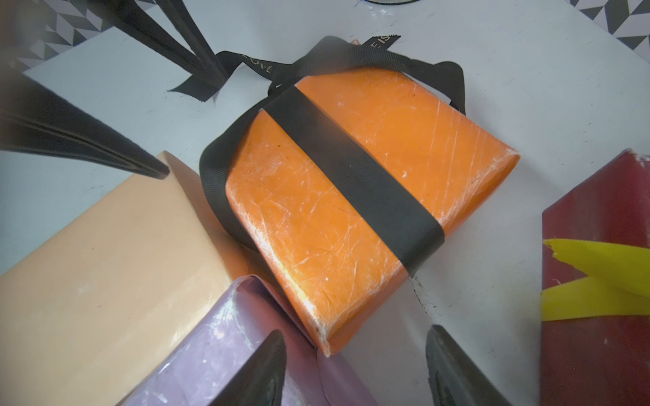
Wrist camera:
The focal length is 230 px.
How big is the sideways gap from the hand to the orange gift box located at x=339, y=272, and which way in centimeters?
It comes to 0.2 cm to the right.
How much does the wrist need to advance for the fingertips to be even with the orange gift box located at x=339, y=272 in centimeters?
2.5 cm more.
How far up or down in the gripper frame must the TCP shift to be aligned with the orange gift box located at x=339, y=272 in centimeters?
Go 1.1 cm up.
